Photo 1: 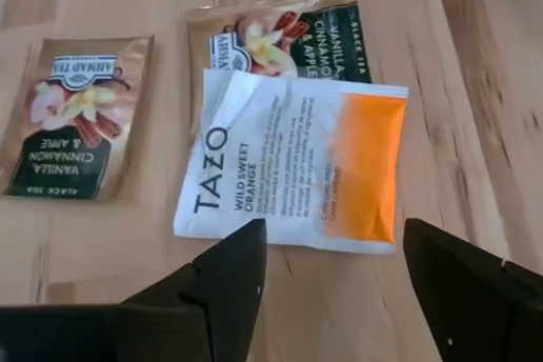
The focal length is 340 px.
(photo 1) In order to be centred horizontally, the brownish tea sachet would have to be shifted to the right.
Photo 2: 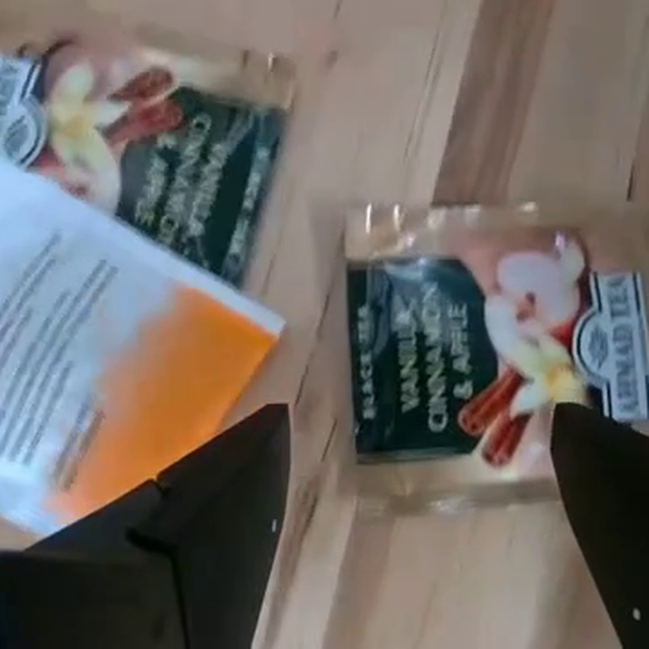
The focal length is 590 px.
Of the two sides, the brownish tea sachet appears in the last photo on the right.
